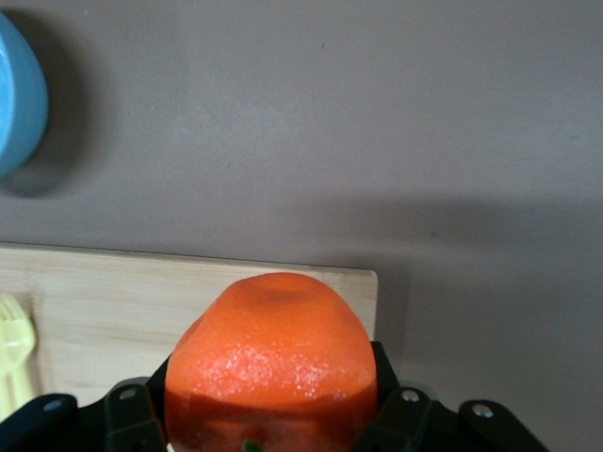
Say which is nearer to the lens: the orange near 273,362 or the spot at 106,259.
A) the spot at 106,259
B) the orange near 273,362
B
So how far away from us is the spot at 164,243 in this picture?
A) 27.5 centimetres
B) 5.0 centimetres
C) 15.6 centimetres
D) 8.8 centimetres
A
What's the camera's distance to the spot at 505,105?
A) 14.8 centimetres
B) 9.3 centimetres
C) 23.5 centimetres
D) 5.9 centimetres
C
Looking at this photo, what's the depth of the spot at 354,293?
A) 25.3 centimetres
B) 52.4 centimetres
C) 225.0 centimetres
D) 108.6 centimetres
A
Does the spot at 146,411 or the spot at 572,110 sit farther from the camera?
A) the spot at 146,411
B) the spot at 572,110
B
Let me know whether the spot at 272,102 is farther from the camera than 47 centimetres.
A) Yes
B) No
B
